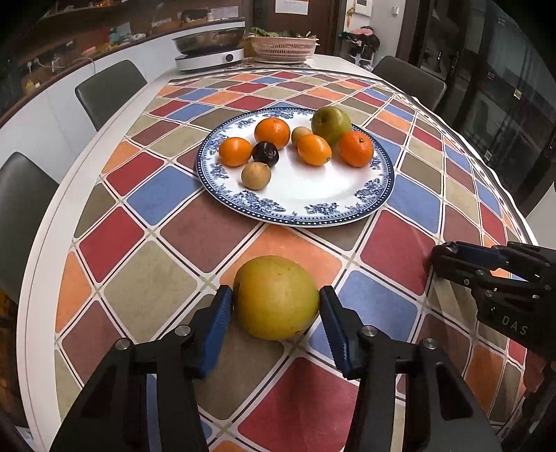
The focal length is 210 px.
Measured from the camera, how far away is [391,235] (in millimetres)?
172

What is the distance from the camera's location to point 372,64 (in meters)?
1.382

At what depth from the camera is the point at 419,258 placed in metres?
0.160

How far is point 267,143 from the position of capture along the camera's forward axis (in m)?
0.194

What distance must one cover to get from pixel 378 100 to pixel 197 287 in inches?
20.73

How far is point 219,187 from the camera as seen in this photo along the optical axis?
0.182 meters

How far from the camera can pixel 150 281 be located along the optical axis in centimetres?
14.3

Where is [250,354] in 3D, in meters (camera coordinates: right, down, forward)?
(-0.016, 0.074, 0.120)

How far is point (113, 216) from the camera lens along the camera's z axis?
177 mm

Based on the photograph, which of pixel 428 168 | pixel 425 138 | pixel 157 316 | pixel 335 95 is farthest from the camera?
pixel 335 95

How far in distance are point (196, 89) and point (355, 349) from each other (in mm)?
539

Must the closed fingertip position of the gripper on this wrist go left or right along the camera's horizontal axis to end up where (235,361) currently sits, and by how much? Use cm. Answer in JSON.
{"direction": "left", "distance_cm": 2.5}

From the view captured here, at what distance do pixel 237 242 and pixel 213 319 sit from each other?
0.086 metres

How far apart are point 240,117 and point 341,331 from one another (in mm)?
281

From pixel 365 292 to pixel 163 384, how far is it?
0.459ft

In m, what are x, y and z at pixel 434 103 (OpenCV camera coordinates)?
(0.517, -0.433, 0.447)

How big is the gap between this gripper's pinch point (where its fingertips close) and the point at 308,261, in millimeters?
40

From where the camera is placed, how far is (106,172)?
0.219m

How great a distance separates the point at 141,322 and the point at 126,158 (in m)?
0.236

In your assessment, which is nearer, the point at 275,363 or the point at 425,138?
the point at 275,363

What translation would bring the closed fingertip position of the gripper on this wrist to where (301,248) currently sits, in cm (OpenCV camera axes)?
(2.0, -2.6, 3.3)

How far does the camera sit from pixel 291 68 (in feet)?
1.661

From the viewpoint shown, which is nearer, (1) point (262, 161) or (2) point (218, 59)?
(1) point (262, 161)

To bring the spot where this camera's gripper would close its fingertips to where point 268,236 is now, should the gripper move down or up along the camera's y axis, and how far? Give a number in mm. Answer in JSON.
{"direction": "up", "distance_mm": 35}

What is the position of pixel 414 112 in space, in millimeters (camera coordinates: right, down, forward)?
(349, -311, 384)

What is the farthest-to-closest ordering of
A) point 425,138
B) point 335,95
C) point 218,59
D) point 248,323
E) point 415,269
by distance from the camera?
point 218,59, point 335,95, point 425,138, point 415,269, point 248,323
